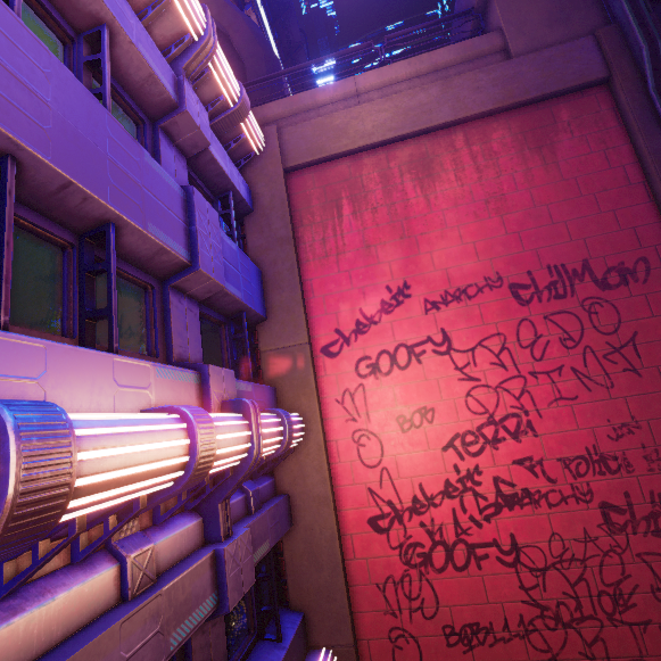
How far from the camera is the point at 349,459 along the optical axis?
322 inches

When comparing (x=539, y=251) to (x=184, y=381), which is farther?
(x=539, y=251)

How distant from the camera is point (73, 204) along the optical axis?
3.78m

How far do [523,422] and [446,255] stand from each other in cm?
410

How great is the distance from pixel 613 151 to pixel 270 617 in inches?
493

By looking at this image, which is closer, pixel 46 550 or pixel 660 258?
pixel 46 550

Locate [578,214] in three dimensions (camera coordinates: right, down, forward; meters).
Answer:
(5.60, -2.62, 8.50)

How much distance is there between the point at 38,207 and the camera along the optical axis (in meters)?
3.64

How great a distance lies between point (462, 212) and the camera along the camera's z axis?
899 cm

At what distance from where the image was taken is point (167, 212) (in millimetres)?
5242

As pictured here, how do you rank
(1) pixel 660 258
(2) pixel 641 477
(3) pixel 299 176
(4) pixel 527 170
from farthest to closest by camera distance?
(3) pixel 299 176, (4) pixel 527 170, (1) pixel 660 258, (2) pixel 641 477

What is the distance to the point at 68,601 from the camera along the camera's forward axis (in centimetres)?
290

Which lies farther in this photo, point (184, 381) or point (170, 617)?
point (184, 381)

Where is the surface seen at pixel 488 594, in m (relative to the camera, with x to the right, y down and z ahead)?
(3.12, 5.23, 7.18)

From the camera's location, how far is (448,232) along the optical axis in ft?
29.3

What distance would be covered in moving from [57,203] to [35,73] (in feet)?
3.72

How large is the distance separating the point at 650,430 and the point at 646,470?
77cm

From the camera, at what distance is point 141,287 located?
5394 millimetres

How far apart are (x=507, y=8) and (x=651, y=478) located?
1209cm

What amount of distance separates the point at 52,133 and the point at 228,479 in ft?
14.7

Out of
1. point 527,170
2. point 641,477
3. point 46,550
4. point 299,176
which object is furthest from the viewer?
point 299,176

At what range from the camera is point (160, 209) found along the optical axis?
5.07m

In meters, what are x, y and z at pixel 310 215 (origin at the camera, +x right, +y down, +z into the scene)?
(-0.56, -3.03, 9.70)
